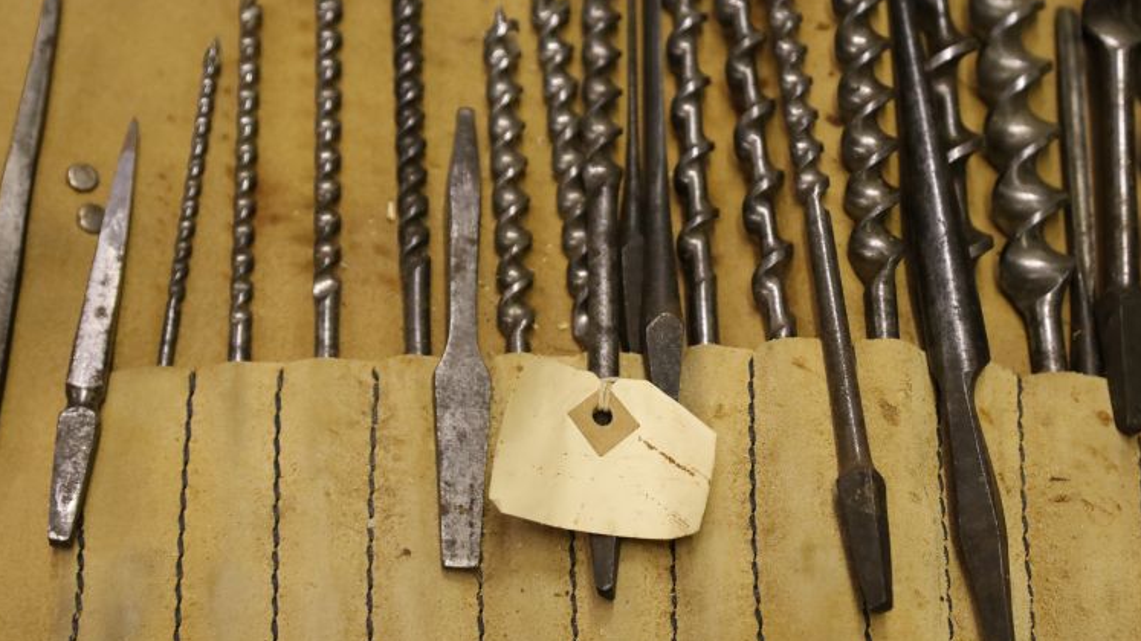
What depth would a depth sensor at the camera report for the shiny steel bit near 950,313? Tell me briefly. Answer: 53 centimeters, roughly.
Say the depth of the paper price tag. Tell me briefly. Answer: Its depth is about 50 centimeters.
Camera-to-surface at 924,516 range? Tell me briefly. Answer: Its depth is about 50 centimeters.
